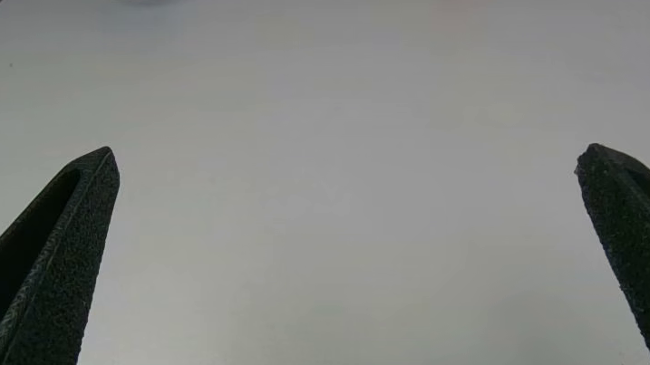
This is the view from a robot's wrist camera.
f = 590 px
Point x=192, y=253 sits 28.4 cm from the camera.
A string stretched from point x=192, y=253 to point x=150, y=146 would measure 9.4 cm.
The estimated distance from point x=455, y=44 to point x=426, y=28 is 3.3 cm.
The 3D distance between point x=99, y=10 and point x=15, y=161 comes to 20.3 cm.
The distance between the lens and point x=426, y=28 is 45.7 cm.
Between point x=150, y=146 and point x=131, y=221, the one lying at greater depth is point x=150, y=146.
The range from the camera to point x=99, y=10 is 49.0 cm.
